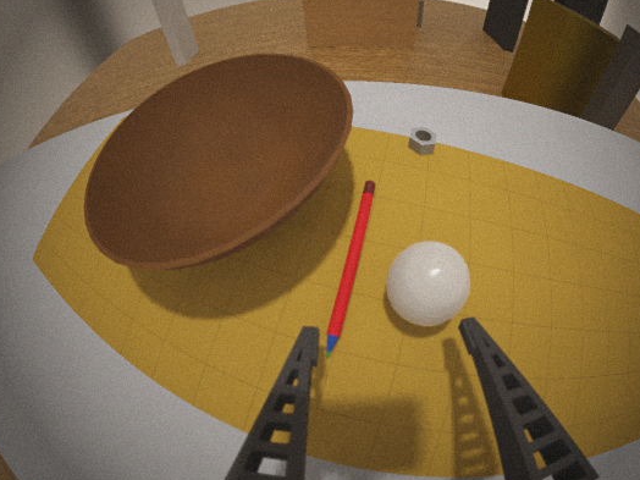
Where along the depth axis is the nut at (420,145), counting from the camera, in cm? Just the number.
17
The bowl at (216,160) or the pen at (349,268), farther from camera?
bowl
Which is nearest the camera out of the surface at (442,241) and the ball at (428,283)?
ball at (428,283)
